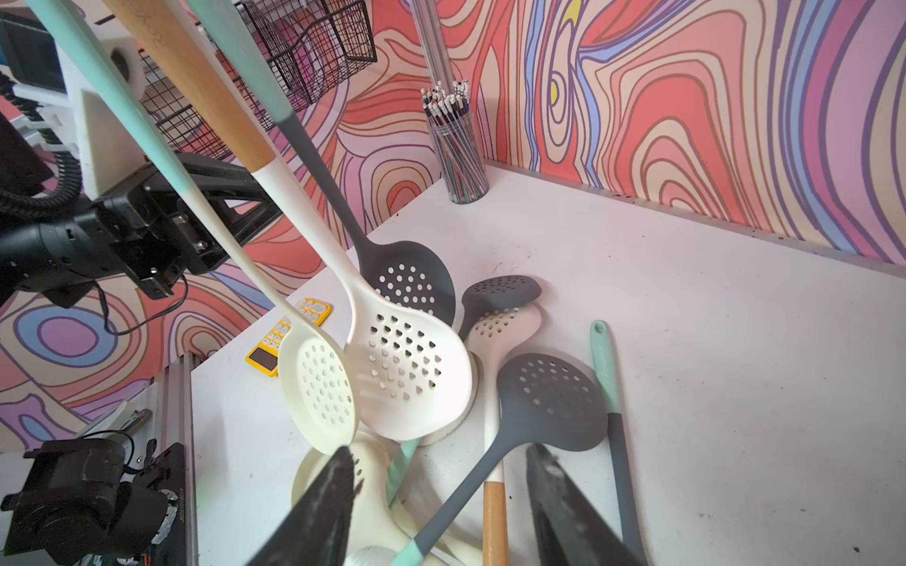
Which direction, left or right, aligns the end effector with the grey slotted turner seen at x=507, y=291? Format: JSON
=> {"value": "right"}
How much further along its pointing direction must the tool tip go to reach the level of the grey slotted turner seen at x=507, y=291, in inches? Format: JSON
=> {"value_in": 10.9}
